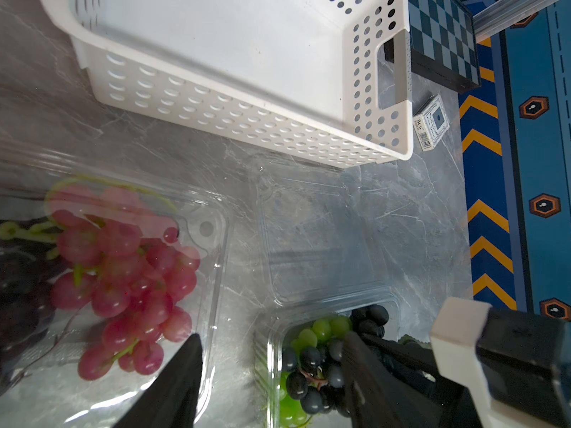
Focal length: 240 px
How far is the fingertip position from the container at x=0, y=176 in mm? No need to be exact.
about 188mm
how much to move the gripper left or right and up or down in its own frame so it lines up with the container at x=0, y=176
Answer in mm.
left 167mm and up 40mm
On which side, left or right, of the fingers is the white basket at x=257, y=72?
left
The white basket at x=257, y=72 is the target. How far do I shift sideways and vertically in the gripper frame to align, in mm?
left 18mm and up 96mm
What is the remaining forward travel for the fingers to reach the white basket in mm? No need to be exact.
about 223mm
